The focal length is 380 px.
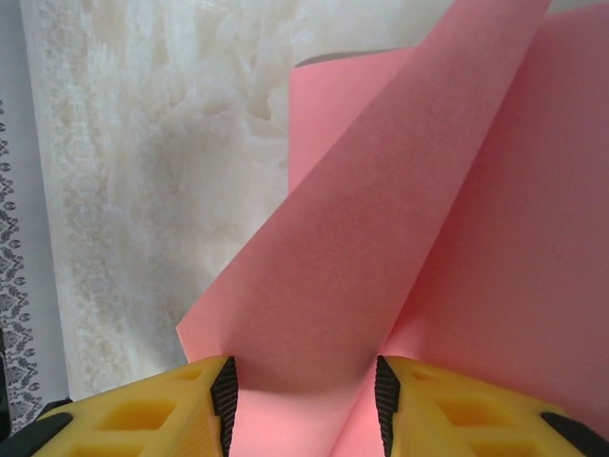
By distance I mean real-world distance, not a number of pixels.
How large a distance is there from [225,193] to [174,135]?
2.25 inches

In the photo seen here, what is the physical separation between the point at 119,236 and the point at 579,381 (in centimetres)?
29.4

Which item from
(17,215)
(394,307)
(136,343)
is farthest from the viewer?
(17,215)

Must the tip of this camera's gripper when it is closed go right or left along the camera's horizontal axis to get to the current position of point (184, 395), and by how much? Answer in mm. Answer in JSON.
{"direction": "left", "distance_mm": 23}

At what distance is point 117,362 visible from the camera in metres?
0.338

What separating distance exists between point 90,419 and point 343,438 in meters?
0.077

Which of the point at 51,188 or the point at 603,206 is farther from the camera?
the point at 51,188

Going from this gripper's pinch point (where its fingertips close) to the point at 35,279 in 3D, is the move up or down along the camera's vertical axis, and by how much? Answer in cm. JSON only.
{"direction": "down", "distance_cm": 4.0}

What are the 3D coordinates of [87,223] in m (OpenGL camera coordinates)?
(-0.215, 0.009, -0.368)

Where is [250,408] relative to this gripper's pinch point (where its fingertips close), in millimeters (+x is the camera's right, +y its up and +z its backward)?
(-16, -14, -12)

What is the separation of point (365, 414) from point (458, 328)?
40 millimetres

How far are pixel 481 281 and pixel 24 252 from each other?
2.270 feet

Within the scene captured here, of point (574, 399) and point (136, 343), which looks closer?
point (574, 399)

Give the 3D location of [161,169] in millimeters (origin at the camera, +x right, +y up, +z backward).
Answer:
(-81, 35, -211)

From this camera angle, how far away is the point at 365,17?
0.098m

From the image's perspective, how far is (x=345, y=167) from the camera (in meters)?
0.077

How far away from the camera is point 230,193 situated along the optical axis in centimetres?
15.9

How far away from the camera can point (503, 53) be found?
0.213ft

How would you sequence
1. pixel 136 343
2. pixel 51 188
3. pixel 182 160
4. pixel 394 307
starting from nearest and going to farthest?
pixel 394 307 → pixel 182 160 → pixel 136 343 → pixel 51 188

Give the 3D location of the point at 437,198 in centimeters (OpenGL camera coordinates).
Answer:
(2.7, 0.7, -7.5)

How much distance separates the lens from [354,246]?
8.1 cm

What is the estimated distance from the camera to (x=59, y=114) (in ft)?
1.350

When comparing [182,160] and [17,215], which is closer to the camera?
[182,160]

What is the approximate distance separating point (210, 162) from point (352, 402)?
117mm

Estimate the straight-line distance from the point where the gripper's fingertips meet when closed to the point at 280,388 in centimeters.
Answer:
1.0

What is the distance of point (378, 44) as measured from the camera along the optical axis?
96 millimetres

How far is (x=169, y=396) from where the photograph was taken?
0.070m
